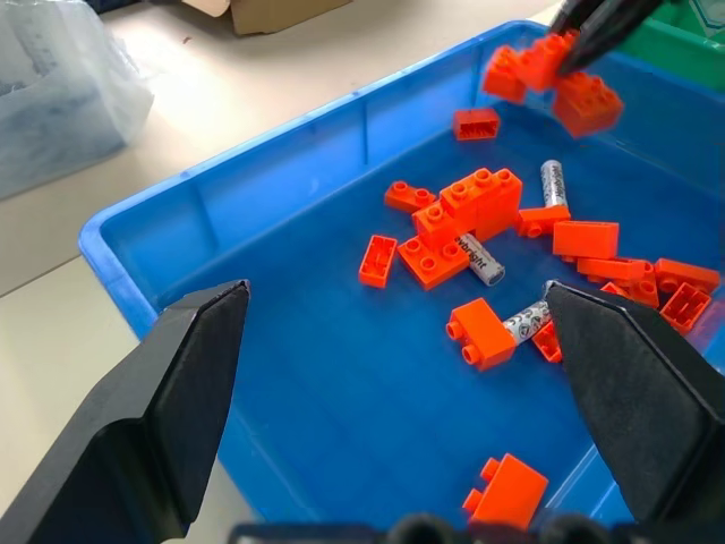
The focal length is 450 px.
Order the batteries located at (552, 181) and point (202, 334) by distance to the camera: which is closest? point (202, 334)
Order point (692, 281) and point (33, 159) by distance to the camera: which is closest? point (692, 281)
Order point (364, 142) and point (406, 428) by distance to the camera: which is closest? point (406, 428)
Order point (116, 303) and point (287, 221) by distance to the camera: which is closest? point (116, 303)
I need the actual distance from point (33, 159) to the batteries located at (552, 181), not the on-screen one. 33.2 centimeters
How far does point (692, 281) sit from point (116, 303)? 27.3 centimeters
Point (364, 142) to point (287, 221), how far? 7.1 centimeters
If you measured straight from point (406, 428) to point (202, 334) with a ruler, what would you get? 14.5 centimeters
